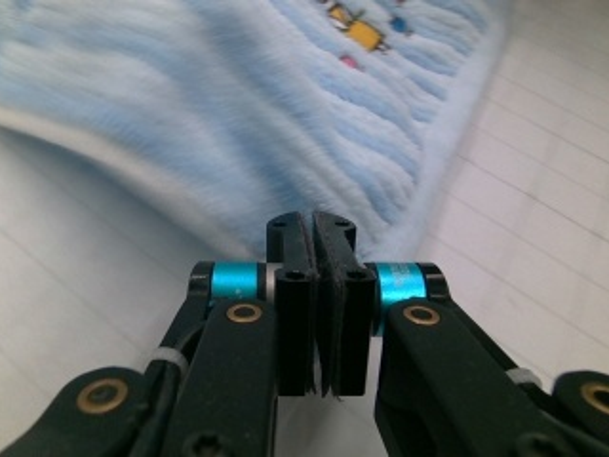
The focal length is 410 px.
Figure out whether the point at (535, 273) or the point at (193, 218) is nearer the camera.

the point at (193, 218)

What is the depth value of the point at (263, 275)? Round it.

8 cm

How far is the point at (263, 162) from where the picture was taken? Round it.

12 cm

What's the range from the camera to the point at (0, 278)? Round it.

10 cm

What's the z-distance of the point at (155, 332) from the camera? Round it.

10 cm

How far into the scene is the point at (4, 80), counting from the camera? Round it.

12 cm

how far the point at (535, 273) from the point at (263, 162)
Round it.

9 cm

